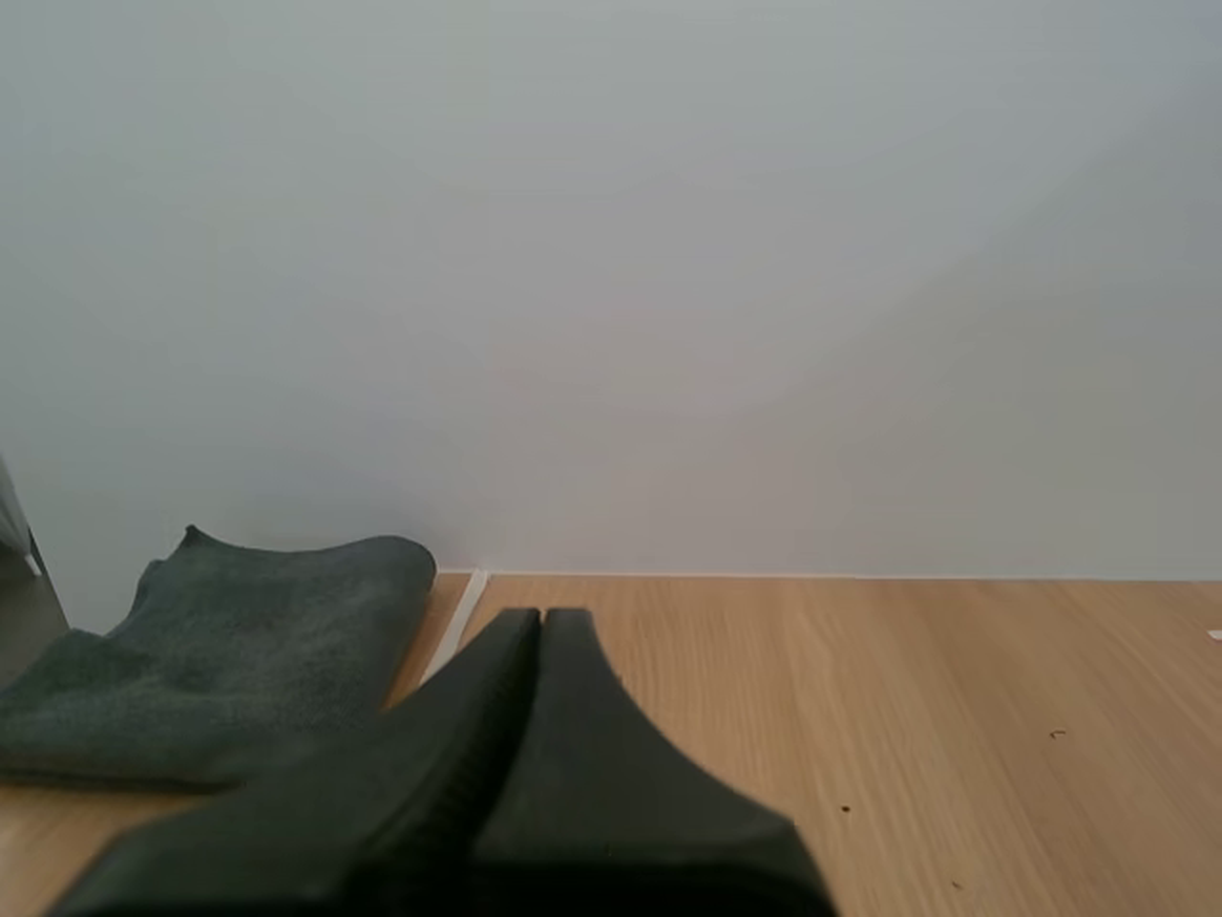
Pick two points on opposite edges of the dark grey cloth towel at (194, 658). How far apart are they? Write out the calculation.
True span ≈ 16.6 cm
Endpoints: (48, 651), (397, 668)
Apparent span = √((397 − 48)² + (668 − 651)²) = 349 px
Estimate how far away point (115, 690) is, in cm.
34.6
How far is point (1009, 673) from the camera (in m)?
0.395
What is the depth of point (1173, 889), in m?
0.275
